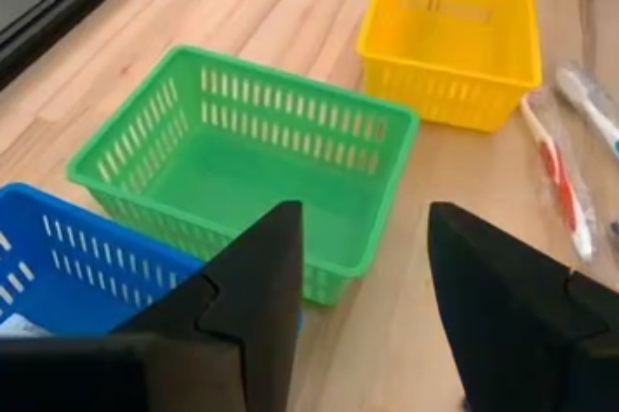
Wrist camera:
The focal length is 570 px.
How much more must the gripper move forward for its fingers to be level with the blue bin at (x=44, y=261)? 14.3 centimetres
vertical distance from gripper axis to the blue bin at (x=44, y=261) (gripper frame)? down by 9.9 centimetres
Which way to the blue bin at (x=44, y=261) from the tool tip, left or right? left
